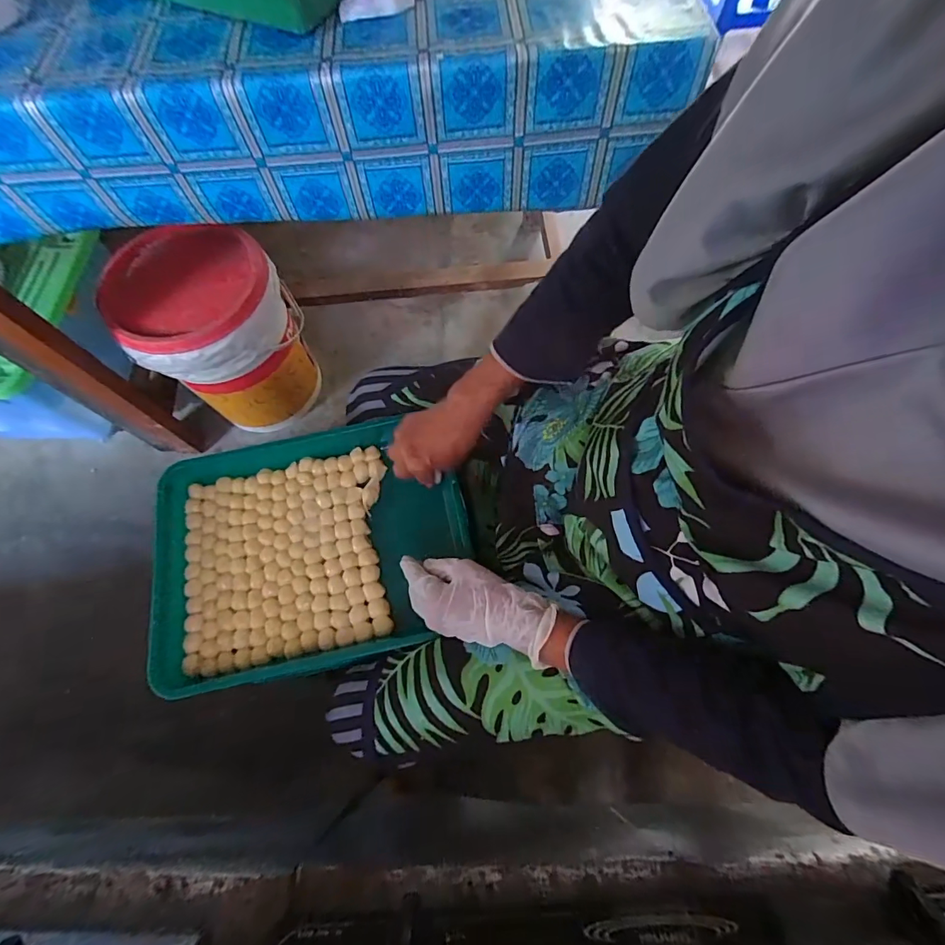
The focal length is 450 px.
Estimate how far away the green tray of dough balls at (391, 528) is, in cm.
52.6
